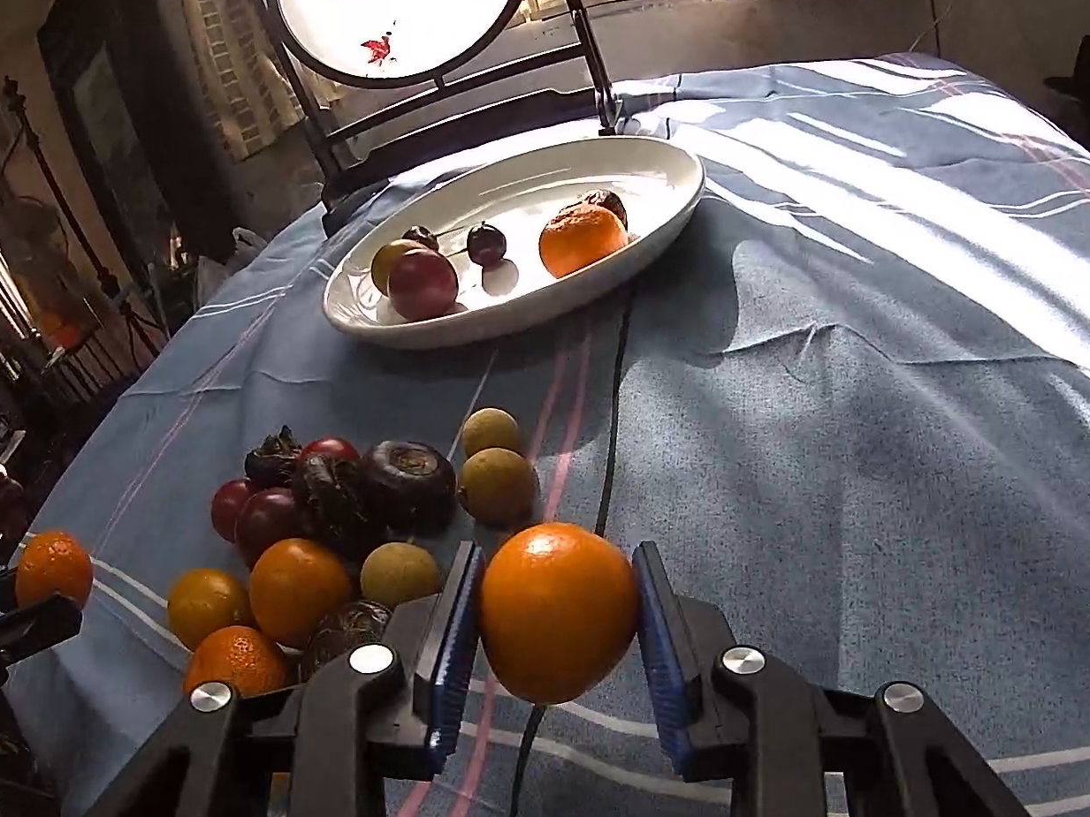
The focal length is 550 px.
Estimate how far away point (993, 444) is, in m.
0.14
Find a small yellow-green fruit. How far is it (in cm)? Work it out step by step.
Position in the image: (499, 487)
Opposite edges: (490, 528), (505, 449)
Size in pixels = sqrt((505 - 490)^2 + (528 - 449)^2) = 80 px
Actual size: about 2.8 cm
Depth = focal length * actual size / size in pixels = 550 * 2.8 / 80 = 19.2 cm
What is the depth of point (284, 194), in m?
1.40
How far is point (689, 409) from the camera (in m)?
0.20
